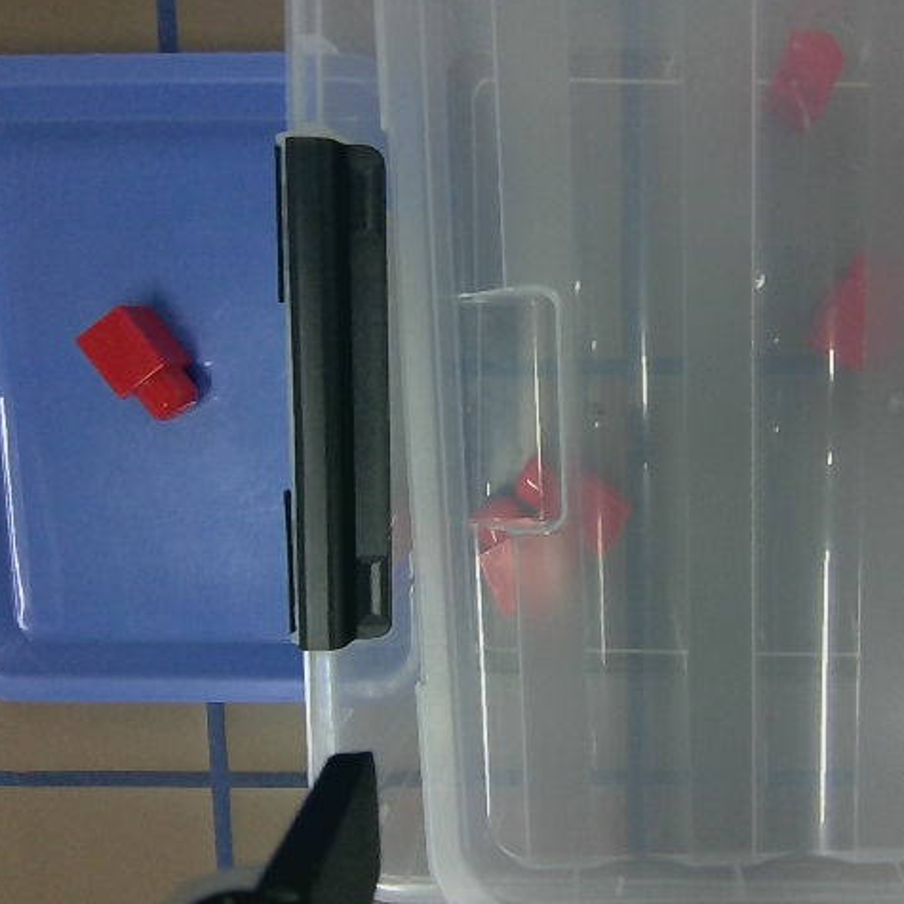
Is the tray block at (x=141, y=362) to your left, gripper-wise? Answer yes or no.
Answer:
yes
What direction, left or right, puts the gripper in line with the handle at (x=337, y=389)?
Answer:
left
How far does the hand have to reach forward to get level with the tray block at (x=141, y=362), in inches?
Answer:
11.5 in
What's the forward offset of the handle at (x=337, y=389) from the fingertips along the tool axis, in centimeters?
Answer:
14.9 cm
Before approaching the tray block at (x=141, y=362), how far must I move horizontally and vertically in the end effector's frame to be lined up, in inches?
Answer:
9.1 in left, 2.7 in up
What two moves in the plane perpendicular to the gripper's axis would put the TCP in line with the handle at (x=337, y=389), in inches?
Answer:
3.7 in left, 2.4 in up
